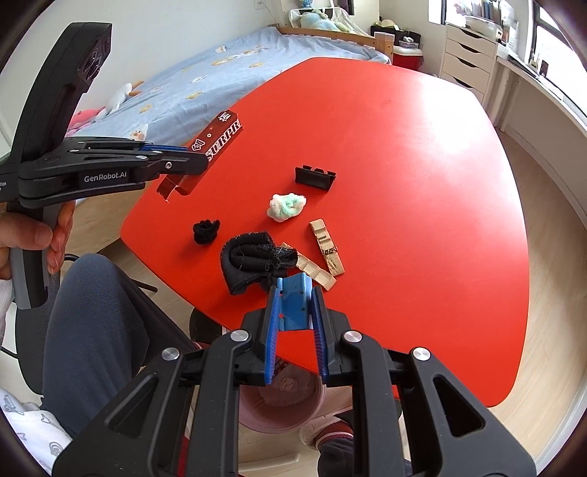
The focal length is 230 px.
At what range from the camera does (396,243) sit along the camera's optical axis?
0.640ft

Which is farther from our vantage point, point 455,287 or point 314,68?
point 314,68

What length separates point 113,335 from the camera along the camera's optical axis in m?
0.207

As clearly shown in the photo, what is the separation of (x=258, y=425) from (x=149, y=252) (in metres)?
0.384

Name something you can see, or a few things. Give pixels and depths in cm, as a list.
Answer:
- pink bin (282, 403): 47.2 cm
- crumpled white-and-green wad (287, 207): 21.3 cm

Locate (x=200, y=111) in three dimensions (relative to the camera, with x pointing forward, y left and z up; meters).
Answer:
(0.563, 0.279, 0.381)

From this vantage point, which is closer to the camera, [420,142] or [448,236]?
[448,236]

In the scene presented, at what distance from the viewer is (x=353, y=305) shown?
0.565 ft

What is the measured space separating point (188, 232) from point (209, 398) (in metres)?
0.216

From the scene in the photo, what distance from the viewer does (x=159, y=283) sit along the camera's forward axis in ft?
2.457

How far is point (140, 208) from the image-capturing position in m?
0.270

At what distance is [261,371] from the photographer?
6.2cm

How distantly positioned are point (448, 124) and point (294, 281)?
0.393 m

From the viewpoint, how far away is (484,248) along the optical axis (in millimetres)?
175

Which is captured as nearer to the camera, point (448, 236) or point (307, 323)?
point (307, 323)

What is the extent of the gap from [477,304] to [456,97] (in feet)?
1.646

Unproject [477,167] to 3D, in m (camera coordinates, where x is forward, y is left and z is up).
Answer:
(0.233, -0.267, 0.101)

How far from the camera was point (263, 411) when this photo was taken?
41.0cm
